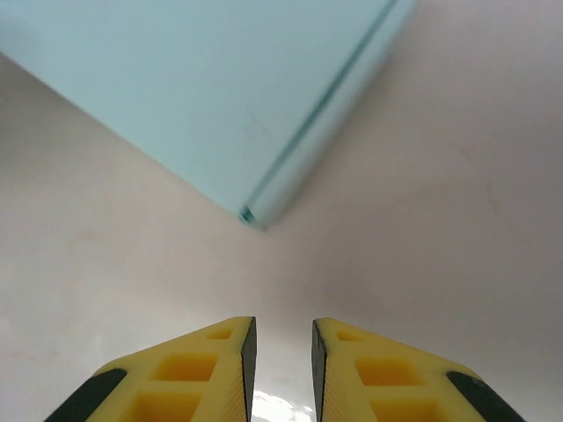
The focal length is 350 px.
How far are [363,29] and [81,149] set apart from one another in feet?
0.48

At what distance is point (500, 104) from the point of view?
15.4 cm

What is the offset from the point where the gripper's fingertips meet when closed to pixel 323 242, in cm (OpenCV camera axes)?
(1.8, -2.0, 6.2)

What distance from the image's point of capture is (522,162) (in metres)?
0.15

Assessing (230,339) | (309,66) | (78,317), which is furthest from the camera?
(78,317)

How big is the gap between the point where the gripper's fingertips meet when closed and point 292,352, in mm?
65

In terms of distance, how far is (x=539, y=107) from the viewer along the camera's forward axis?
0.15 metres

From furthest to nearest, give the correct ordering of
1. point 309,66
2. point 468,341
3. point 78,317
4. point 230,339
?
point 78,317
point 468,341
point 309,66
point 230,339

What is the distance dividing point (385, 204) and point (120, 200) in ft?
0.42

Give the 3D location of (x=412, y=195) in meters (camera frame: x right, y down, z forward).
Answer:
(0.059, -0.007, 0.154)

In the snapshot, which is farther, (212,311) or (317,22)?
(212,311)

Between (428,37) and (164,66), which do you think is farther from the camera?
(428,37)

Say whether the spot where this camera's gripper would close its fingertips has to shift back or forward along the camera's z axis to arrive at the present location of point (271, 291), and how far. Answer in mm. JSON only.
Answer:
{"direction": "forward", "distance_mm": 62}

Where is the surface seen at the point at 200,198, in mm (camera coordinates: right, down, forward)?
(-38, -6, 165)

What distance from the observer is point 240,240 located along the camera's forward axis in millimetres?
160

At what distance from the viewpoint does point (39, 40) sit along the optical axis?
13.6cm

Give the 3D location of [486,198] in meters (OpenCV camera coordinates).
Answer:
(0.090, -0.006, 0.150)

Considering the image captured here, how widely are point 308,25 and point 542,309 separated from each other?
147 millimetres

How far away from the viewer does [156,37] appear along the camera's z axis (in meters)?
0.13

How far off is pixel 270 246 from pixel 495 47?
0.14 m

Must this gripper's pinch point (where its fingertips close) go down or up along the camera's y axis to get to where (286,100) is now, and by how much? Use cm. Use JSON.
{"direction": "up", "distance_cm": 7.3}

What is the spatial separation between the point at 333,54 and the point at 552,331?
0.465ft

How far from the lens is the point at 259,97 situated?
0.404 ft

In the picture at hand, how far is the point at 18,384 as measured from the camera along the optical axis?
0.541 feet

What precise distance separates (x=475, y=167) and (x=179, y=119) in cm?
12.7

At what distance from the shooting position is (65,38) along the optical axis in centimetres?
13.5
